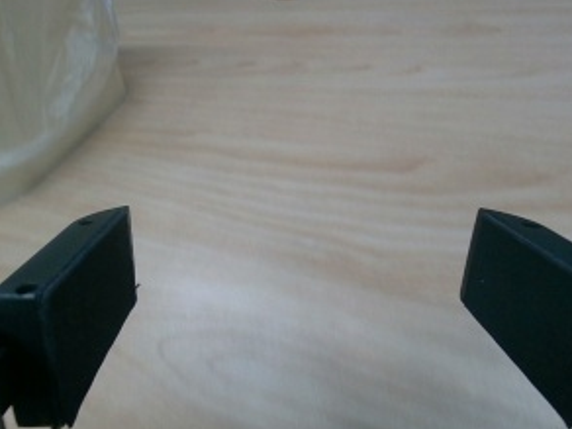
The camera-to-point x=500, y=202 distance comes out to 7 in.
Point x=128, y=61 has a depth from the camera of 14 in.
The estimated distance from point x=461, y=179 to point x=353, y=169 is 2 in.
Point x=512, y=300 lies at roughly 3 in from the camera.
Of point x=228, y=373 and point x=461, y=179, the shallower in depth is point x=228, y=373.
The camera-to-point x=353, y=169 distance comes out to 8 in.
